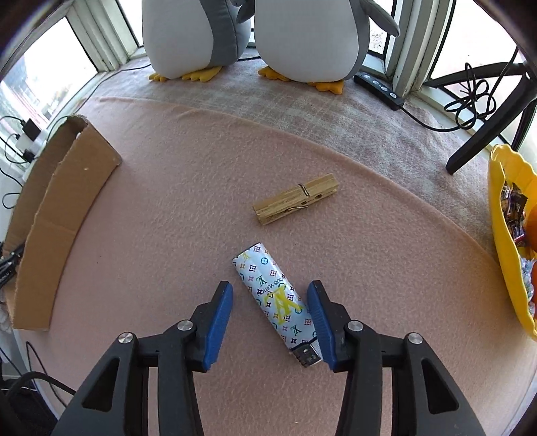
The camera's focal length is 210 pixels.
Relative to the camera, where is the white patterned lighter? Axes are x right, y down, z forward; units are centimetres.
Answer: (0.9, 4.4, 11.3)
Give the position of the wooden clip in the camera frame (x right, y down, z forward), in centimetres.
Answer: (2.0, -2.4, 13.2)
